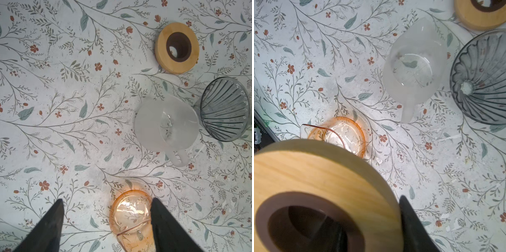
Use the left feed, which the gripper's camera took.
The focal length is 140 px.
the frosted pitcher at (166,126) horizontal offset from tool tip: Right 0.142 m.
